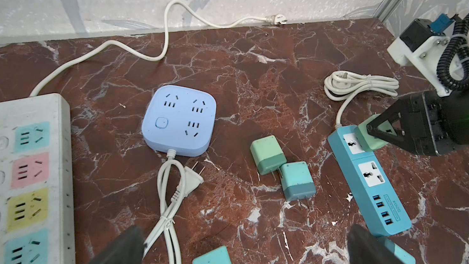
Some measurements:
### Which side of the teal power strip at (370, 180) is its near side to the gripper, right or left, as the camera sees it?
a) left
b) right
a)

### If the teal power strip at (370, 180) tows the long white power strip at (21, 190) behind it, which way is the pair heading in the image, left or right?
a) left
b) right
b)

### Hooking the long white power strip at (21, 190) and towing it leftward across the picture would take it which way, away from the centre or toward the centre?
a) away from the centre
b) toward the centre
a)

